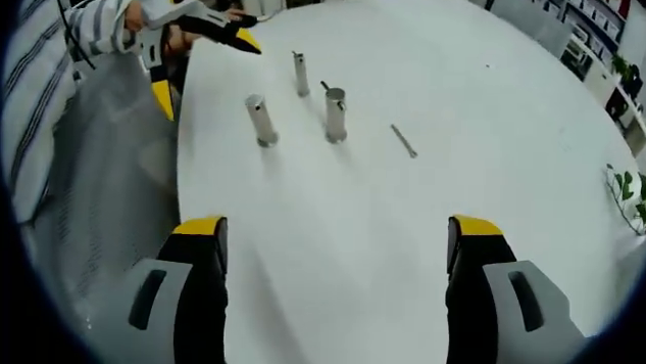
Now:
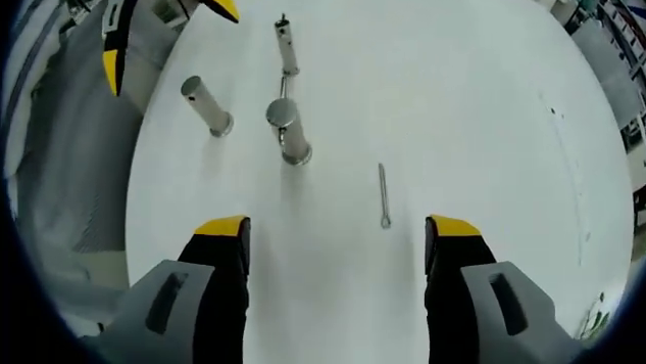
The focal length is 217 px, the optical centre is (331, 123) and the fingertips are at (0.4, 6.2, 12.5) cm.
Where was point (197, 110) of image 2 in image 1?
[254, 123]
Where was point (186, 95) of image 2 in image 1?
[251, 106]
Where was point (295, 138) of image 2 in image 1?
[338, 121]
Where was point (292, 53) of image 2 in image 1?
[305, 78]
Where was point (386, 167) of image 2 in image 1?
[397, 126]
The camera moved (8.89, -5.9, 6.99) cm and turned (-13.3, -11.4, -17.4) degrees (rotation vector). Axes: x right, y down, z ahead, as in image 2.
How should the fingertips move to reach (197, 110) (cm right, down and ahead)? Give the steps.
Same point in image 1: (254, 123)
Lens distortion: too large to triangulate
Depth: about 15.1 cm
Right of the camera: about -10.8 cm
Down from the camera: about -1.0 cm
Offset = (right, down, depth) - fingertips = (-10.8, -1.0, 15.1) - (0.4, 6.2, 12.5) = (-11.2, -7.2, 2.6) cm
Between the fingers? no
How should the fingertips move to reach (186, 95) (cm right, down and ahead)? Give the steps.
Same point in image 1: (251, 106)
Lens distortion: too large to triangulate
Depth: about 13.3 cm
Right of the camera: about -10.7 cm
Down from the camera: about -2.1 cm
Offset = (right, down, depth) - fingertips = (-10.7, -2.1, 13.3) - (0.4, 6.2, 12.5) = (-11.1, -8.3, 0.8) cm
Between the fingers? no
